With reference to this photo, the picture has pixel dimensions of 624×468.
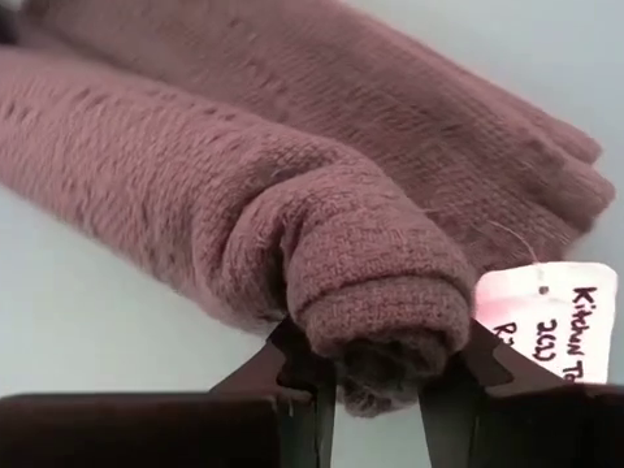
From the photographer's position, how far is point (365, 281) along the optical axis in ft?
0.244

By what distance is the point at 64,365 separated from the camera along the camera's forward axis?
174 millimetres

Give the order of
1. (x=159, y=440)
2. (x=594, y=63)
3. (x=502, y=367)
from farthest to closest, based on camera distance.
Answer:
(x=594, y=63)
(x=502, y=367)
(x=159, y=440)

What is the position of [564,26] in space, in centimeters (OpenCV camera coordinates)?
(8.2, -6.7, 13.3)

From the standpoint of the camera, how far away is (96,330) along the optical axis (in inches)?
6.74

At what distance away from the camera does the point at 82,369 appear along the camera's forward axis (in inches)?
6.73

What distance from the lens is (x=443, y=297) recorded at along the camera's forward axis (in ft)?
0.241

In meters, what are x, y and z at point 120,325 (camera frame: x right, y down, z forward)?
(-0.075, 0.036, 0.168)

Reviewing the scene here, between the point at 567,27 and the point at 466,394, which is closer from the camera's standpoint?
the point at 466,394

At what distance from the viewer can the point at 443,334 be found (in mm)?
74

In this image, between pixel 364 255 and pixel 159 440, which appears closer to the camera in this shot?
pixel 159 440

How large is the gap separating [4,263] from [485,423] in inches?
8.14

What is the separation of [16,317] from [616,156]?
0.235 m

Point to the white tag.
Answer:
(545,306)

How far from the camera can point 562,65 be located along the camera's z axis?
0.132 m

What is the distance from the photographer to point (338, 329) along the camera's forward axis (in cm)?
7.2

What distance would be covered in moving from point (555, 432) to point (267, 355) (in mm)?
42

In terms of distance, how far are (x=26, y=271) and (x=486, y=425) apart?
19.5 centimetres
